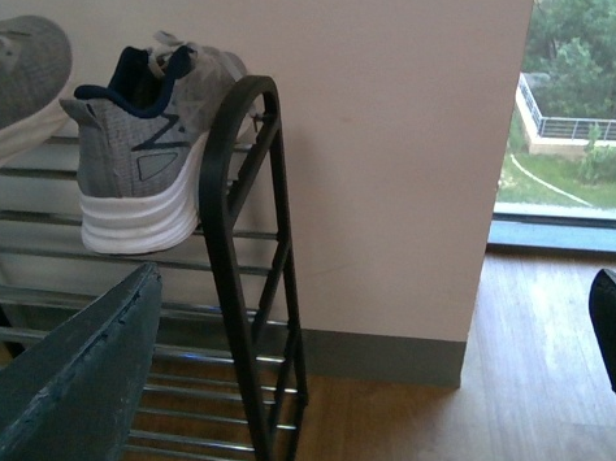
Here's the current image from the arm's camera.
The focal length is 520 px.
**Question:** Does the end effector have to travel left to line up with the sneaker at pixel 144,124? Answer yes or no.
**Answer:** yes

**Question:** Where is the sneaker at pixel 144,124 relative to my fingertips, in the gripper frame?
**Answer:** 0.126 meters to the left; 0.068 meters down; 0.213 meters forward

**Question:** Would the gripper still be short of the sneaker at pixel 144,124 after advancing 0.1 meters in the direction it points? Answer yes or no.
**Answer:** yes

